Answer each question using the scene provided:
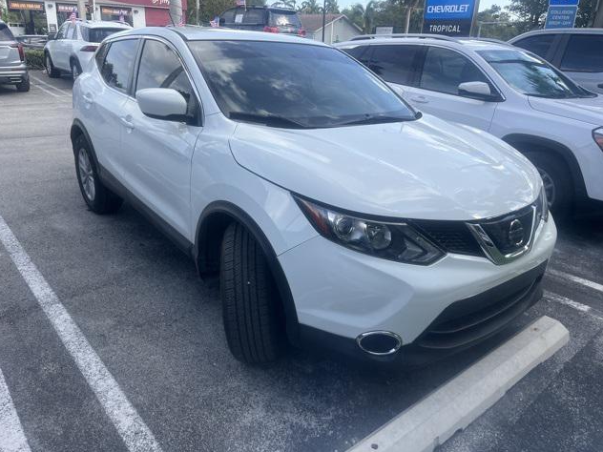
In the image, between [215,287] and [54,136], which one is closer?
[215,287]

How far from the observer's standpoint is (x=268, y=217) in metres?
2.23

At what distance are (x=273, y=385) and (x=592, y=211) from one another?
133 inches

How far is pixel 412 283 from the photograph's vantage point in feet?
6.51

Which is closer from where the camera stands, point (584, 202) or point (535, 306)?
point (535, 306)

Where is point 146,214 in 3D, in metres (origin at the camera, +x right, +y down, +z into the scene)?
(-1.11, -0.09, 3.60)

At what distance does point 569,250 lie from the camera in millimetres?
4442

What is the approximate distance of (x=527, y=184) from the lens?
2545 millimetres

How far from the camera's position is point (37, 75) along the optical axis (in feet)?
56.3

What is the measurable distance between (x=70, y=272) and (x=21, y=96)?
10.8 metres

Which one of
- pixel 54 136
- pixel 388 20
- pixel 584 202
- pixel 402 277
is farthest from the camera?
pixel 388 20

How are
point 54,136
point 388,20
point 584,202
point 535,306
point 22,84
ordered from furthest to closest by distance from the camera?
point 388,20 > point 22,84 > point 54,136 > point 584,202 > point 535,306

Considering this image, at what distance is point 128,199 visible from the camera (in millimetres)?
3849

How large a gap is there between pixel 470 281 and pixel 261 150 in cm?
114

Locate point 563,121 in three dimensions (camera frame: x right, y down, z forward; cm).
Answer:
(237, -94, 453)

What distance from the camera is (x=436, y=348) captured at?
2.17 metres

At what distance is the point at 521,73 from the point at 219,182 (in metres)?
4.18

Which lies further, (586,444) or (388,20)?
(388,20)

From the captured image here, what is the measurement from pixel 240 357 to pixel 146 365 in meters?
0.54

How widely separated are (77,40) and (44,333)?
42.2 feet

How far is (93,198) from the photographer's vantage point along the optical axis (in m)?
4.74

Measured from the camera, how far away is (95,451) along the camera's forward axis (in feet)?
7.05

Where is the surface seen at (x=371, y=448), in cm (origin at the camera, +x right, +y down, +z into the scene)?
(29, 91, 205)
